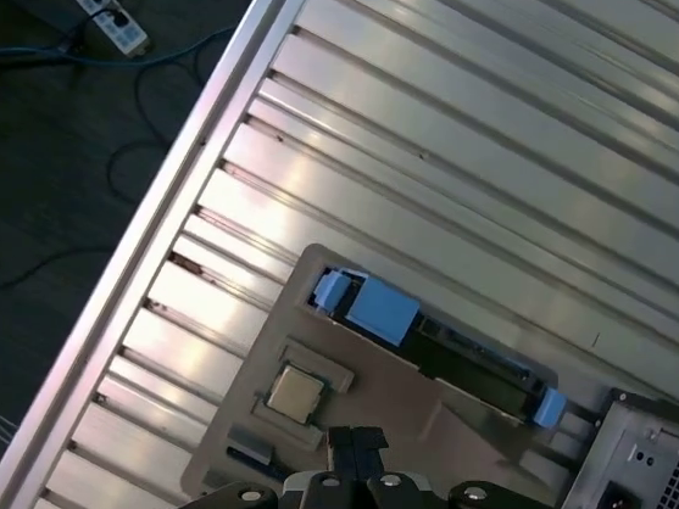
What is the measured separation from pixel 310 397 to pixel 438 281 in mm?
130

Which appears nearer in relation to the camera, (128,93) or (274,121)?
(274,121)

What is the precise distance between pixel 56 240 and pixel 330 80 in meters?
1.051

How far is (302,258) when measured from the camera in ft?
1.182

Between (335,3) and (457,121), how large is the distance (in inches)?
5.26

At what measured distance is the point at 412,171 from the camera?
0.378 meters

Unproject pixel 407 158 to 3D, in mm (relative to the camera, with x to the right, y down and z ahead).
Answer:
(53, -74, 379)

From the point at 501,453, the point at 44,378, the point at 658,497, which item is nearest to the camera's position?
the point at 658,497

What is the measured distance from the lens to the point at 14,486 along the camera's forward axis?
346 millimetres

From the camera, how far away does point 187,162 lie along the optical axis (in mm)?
370

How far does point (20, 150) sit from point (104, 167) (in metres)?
0.213

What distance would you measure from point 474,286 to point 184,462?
257 millimetres

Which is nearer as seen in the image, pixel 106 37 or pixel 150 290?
pixel 150 290

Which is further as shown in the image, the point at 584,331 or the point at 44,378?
the point at 44,378

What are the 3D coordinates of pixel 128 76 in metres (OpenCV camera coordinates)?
(-0.529, -0.448, 1.193)

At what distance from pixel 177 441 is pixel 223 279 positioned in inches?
5.01

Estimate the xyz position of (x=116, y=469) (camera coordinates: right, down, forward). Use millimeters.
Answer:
(-168, 162, 351)

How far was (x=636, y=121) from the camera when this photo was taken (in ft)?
1.282

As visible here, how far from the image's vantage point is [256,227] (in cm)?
36.8

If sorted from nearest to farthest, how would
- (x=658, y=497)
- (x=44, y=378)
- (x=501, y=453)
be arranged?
1. (x=658, y=497)
2. (x=501, y=453)
3. (x=44, y=378)

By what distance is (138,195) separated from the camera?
118.2 cm

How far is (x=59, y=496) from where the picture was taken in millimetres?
349

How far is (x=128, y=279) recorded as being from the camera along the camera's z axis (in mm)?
366
